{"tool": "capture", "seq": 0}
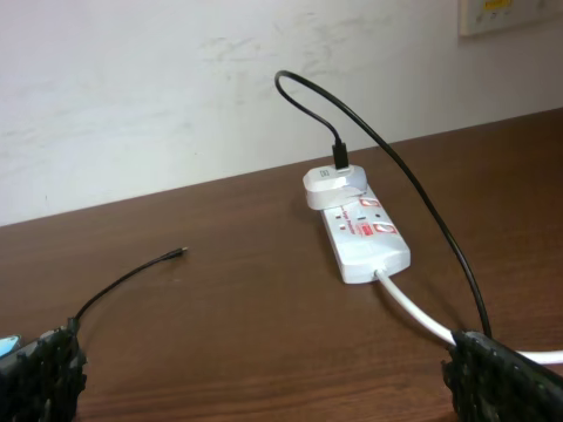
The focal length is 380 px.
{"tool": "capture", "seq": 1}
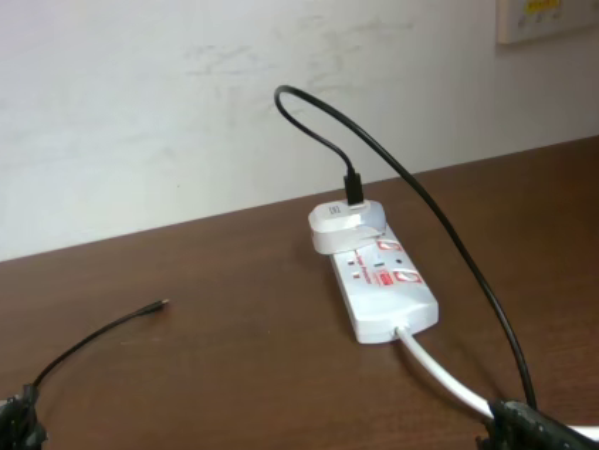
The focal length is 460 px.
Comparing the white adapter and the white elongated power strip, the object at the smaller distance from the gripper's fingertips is the white elongated power strip.
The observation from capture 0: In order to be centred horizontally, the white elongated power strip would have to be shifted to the left.
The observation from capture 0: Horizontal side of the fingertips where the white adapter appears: right
